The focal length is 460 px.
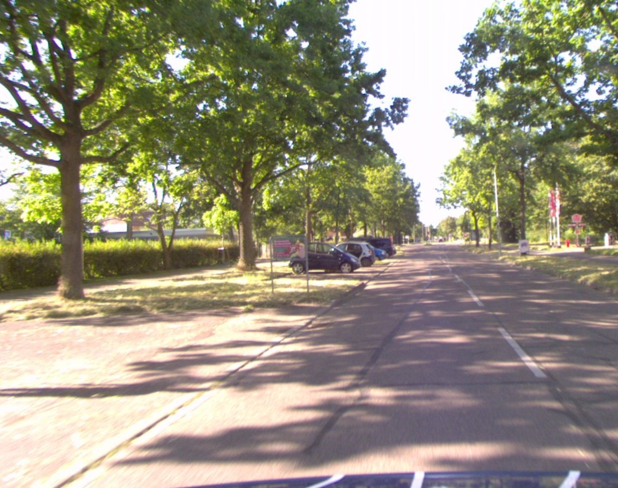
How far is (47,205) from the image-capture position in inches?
956

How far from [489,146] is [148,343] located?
22489mm

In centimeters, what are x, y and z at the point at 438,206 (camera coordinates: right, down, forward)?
(1934, -546, 6461)

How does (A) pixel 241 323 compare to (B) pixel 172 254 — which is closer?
(A) pixel 241 323

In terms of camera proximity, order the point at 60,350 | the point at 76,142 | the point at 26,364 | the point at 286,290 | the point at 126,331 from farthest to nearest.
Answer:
the point at 286,290
the point at 76,142
the point at 126,331
the point at 60,350
the point at 26,364

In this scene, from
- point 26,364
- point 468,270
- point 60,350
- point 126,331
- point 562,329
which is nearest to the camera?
point 562,329

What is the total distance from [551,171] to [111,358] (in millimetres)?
23319

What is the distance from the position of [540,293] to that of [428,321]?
5.19 metres

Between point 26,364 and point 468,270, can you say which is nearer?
point 26,364

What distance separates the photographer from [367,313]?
435 inches

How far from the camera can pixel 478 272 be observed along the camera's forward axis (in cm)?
1889

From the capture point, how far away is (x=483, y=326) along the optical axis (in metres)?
7.84

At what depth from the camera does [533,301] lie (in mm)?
10509

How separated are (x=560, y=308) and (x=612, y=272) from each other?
609 centimetres

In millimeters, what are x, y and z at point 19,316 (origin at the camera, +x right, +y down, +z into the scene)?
(-6513, 1722, 12894)

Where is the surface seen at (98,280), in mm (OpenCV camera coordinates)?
(-9623, 1793, 25484)

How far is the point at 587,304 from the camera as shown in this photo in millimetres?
9741

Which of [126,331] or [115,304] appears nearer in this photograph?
[126,331]

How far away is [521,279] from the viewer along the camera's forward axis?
1565 centimetres

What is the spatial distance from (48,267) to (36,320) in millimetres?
12280

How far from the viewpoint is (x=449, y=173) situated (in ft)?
199

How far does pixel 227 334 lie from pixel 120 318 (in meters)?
3.72

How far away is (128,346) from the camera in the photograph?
9.26 metres
